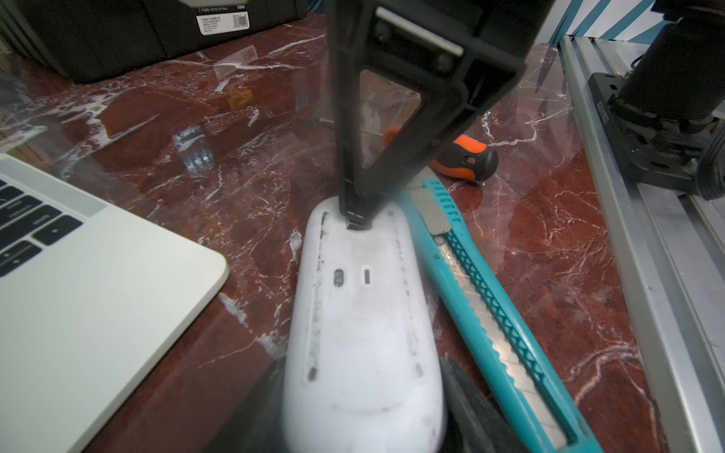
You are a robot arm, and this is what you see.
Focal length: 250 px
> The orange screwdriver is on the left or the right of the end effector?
right
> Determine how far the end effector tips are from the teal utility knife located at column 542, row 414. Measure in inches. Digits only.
2.6
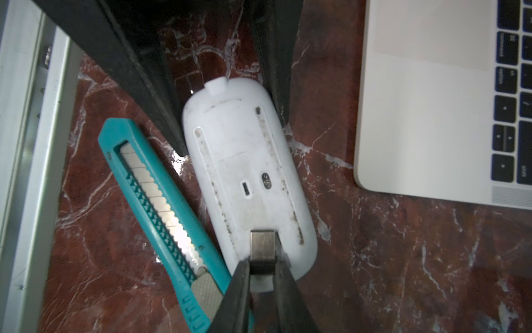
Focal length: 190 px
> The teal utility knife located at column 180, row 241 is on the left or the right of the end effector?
left
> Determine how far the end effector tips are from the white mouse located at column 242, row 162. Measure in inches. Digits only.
2.1
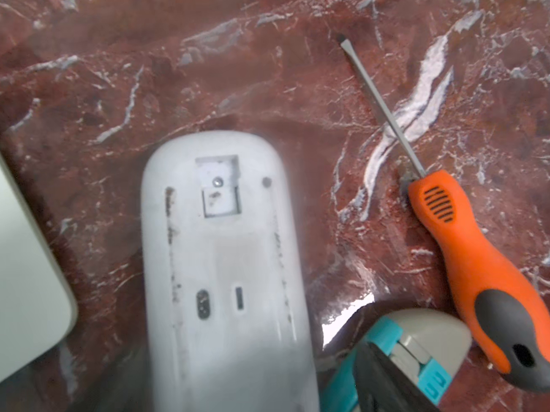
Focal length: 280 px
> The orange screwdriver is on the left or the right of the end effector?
right
